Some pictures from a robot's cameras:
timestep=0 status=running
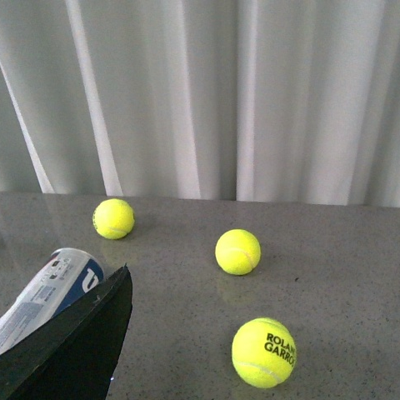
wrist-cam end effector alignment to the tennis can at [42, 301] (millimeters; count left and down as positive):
226, 207
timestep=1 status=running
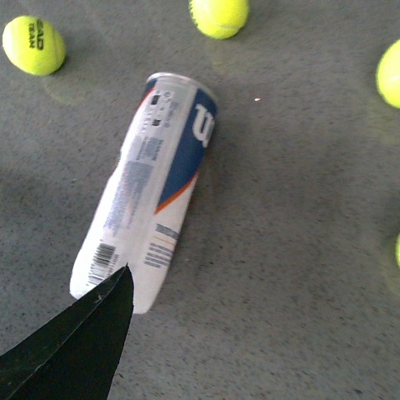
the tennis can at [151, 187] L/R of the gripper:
left
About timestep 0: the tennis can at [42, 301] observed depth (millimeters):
365
